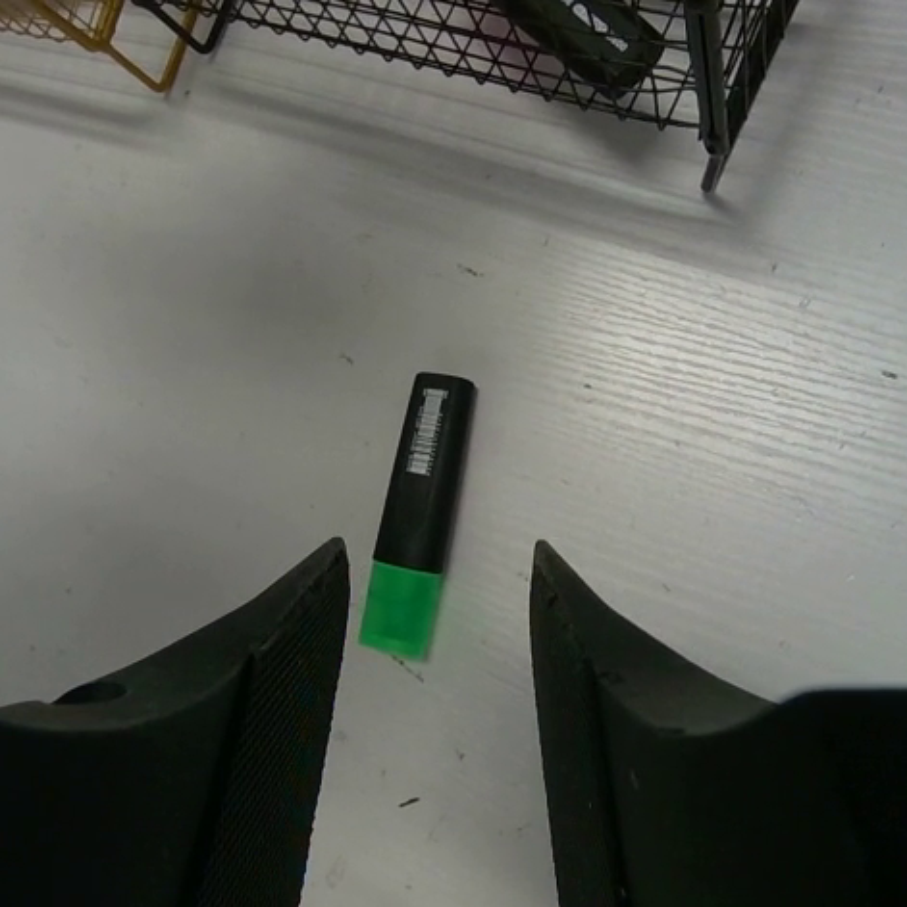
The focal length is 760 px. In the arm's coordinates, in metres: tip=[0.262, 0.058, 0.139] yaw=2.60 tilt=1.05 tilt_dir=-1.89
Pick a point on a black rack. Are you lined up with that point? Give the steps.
Black rack: at (707, 49)
Where the gripper would land if lowered straight down: (582, 563)
Offset right in the image ≈ 0.053 m
Offset up in the image ≈ 0.119 m
Image right, in the arm's axes = (cos(yaw), sin(yaw)) = (cos(2.60), sin(2.60)) = (-0.857, 0.516)
Image up, in the arm's axes = (-sin(yaw), cos(yaw)) = (-0.516, -0.857)
Move = offset right × image right + offset up × image up = 0.053 × (-0.857, 0.516) + 0.119 × (-0.516, -0.857) = (-0.107, -0.075) m
Goal = tip + move = (0.262, 0.058) + (-0.107, -0.075) = (0.155, -0.017) m
Distance to move = √((-0.107)² + (-0.075)²) = 0.131 m
Lined up (within 0.02 m)? 0.131 ≥ 0.02, so no
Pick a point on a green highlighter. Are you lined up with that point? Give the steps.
Green highlighter: at (424, 486)
Where the gripper would land if lowered straight down: (582, 563)
Offset right in the image ≈ -0.055 m
Offset up in the image ≈ 0.028 m
Image right, in the arm's axes = (cos(yaw), sin(yaw)) = (cos(2.60), sin(2.60)) = (-0.857, 0.516)
Image up, in the arm's axes = (-sin(yaw), cos(yaw)) = (-0.516, -0.857)
Move = offset right × image right + offset up × image up = -0.055 × (-0.857, 0.516) + 0.028 × (-0.516, -0.857) = (0.033, -0.052) m
Goal = tip + move = (0.262, 0.058) + (0.033, -0.052) = (0.295, 0.006) m
Distance to move = √(0.033² + (-0.052)²) = 0.062 m
Lined up (within 0.02 m)? 0.062 ≥ 0.02, so no
